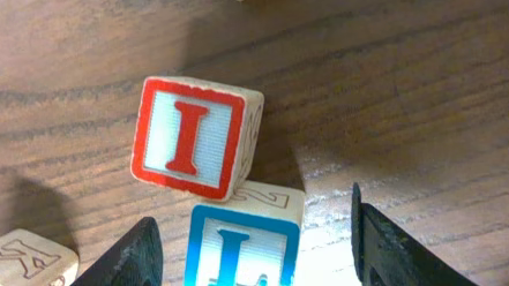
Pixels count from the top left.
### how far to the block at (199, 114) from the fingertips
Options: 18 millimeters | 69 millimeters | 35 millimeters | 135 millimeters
35 millimeters

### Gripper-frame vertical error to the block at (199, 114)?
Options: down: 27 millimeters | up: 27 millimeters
up: 27 millimeters

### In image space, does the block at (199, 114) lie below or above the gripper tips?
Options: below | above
above

